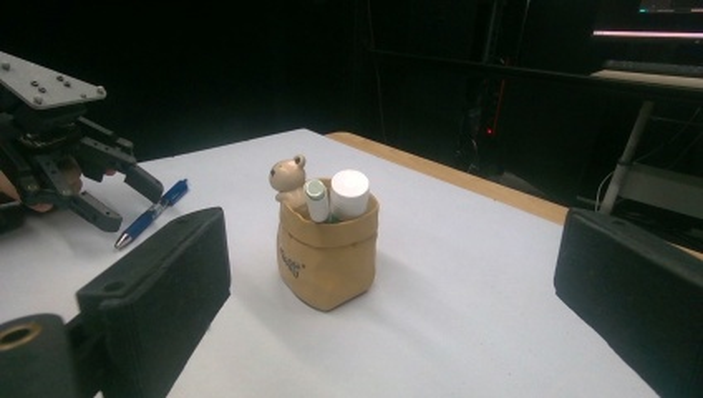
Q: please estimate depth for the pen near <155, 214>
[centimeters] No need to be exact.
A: Depth: 38 centimeters.
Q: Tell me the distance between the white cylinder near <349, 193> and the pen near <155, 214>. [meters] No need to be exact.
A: Close to 0.26 meters.
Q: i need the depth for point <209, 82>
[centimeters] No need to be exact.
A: It's 118 centimeters away.
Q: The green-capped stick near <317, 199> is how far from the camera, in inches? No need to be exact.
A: Its depth is about 8 inches.
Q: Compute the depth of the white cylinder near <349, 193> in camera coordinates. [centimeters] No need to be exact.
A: Somewhere near 23 centimeters.
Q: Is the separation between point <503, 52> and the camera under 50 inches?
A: No
